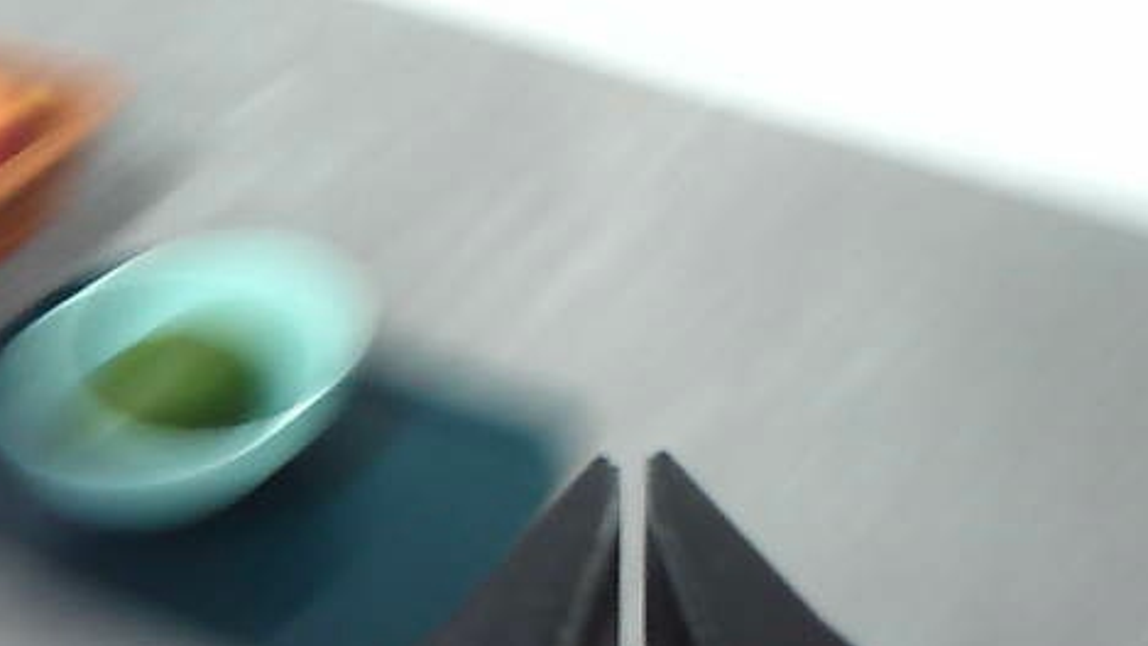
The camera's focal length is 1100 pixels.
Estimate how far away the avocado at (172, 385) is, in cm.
46.0
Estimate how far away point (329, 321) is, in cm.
47.0
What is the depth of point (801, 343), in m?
0.579
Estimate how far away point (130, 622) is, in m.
0.405
